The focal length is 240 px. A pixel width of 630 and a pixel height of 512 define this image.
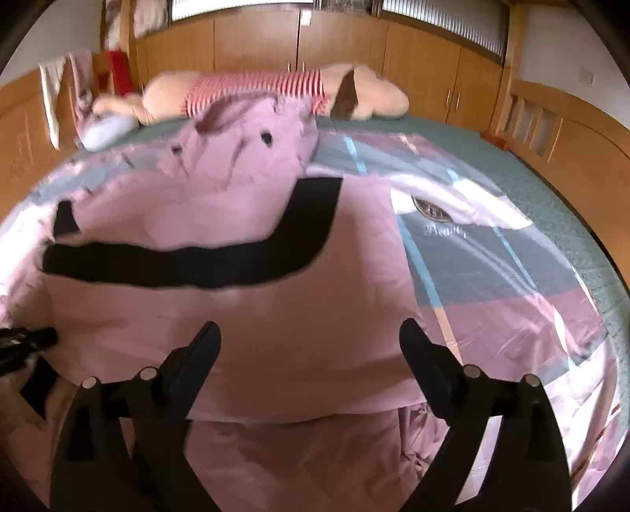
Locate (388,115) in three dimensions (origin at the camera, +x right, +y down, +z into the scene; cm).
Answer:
(27.4, -49.6, 72.3)

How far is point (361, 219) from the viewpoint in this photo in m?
0.22

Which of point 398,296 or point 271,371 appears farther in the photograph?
point 398,296

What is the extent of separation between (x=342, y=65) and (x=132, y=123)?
31.77 inches

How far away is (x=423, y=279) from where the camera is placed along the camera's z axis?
0.769 ft

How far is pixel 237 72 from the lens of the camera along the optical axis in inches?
31.50

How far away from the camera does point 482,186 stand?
407 mm

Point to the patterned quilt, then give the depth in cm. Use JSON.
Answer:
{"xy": [512, 276], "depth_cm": 24.0}

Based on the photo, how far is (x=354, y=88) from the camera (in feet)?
2.09

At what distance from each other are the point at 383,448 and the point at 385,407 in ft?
0.09

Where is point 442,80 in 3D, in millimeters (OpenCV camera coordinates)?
(617, -825, 790)

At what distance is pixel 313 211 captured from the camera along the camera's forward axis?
217 millimetres

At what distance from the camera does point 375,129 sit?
630mm

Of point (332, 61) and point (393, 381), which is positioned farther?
point (332, 61)

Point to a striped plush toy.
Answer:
(256, 85)

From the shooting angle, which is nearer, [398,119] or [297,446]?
[297,446]

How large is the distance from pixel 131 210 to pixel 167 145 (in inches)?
14.15

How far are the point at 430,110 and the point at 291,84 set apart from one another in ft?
2.28

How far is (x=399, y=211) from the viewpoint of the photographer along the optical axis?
0.31 metres
